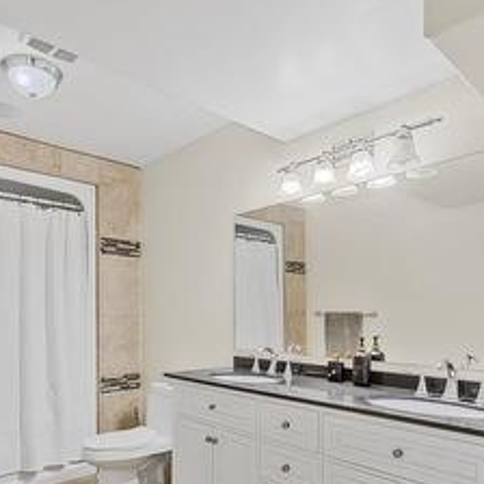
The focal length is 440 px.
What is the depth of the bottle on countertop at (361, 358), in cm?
206.1
